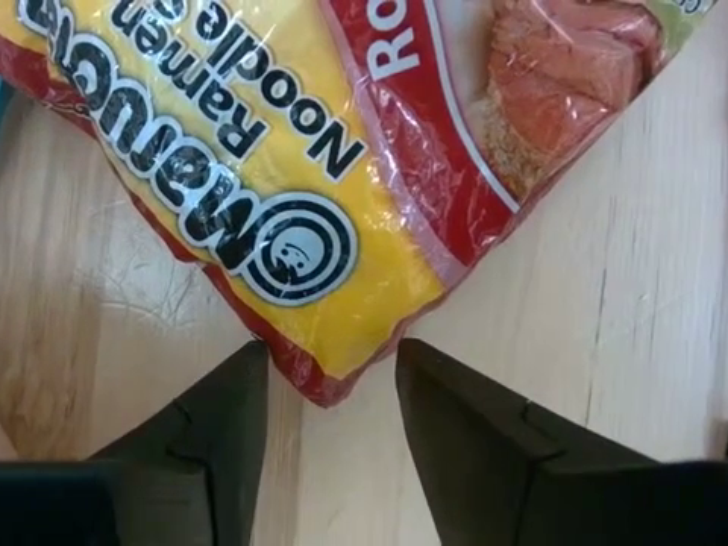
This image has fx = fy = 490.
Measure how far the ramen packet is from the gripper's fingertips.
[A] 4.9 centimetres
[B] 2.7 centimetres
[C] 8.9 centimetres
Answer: A
